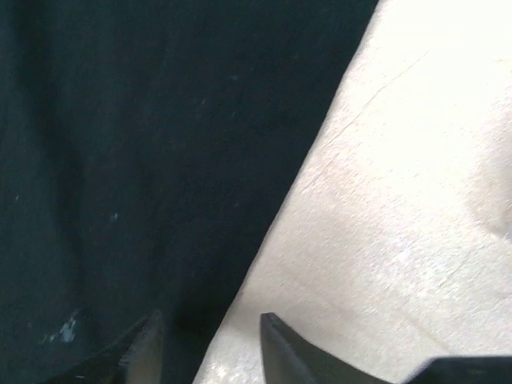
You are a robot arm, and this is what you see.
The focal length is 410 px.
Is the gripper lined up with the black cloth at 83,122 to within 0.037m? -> no
